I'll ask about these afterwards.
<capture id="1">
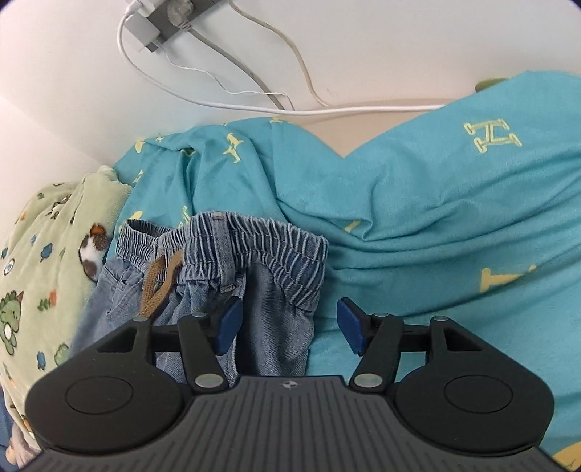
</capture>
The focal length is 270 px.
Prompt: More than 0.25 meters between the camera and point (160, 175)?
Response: yes

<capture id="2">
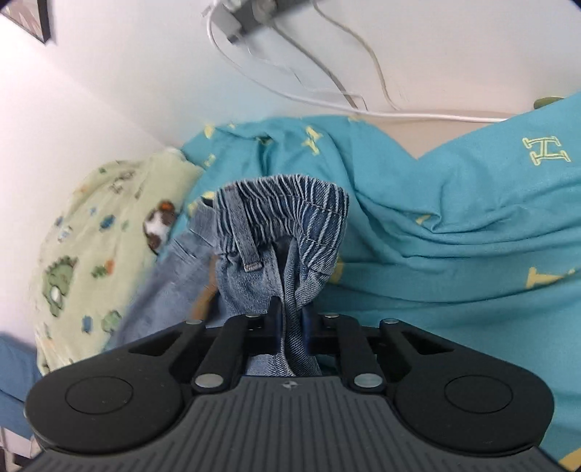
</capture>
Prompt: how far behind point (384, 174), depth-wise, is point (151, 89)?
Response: 0.386 meters

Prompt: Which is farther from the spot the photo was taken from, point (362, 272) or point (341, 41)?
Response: point (341, 41)

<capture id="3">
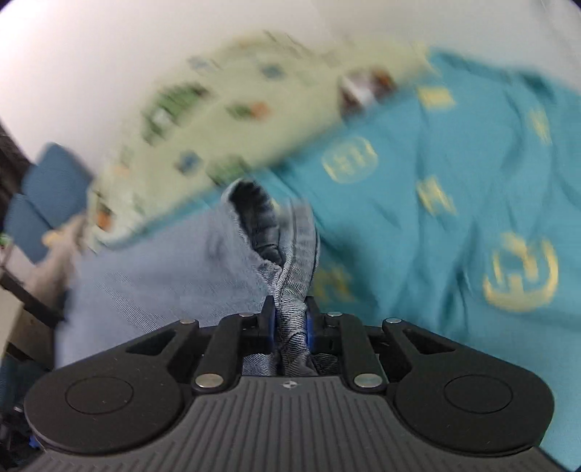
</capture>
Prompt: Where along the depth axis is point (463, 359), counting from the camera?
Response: 0.057 meters

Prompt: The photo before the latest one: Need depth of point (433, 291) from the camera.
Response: 0.172 meters

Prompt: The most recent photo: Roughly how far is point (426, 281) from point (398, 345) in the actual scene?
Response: 0.119 meters

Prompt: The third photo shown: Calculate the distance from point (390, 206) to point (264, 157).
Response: 0.246 meters

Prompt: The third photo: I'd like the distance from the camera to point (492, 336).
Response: 0.126 meters

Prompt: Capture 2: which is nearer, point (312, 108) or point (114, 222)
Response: point (312, 108)

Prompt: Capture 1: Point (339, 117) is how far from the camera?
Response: 0.271 meters

